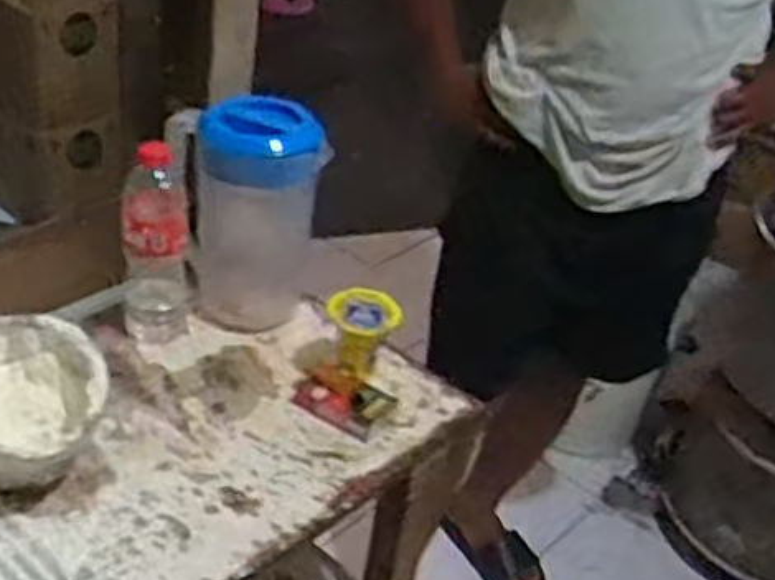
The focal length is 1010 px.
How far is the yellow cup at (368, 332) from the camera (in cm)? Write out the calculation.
Endpoints: (361, 287), (361, 380)
True size ≈ 9.8 cm
Size in the image = 380 - 287 = 93 px
Distance from the camera = focal length × true size / size in the image = 1010 × 9.8 / 93 = 106.4 cm
